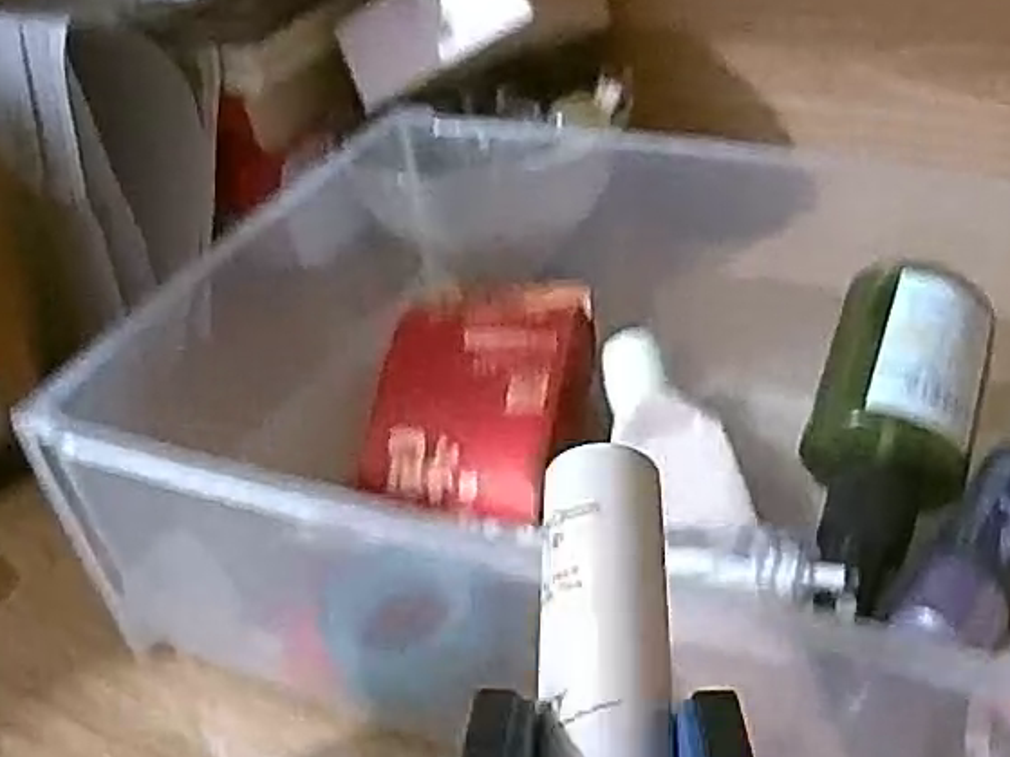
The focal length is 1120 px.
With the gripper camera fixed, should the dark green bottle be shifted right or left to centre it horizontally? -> left
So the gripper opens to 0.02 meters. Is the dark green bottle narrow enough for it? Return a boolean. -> false
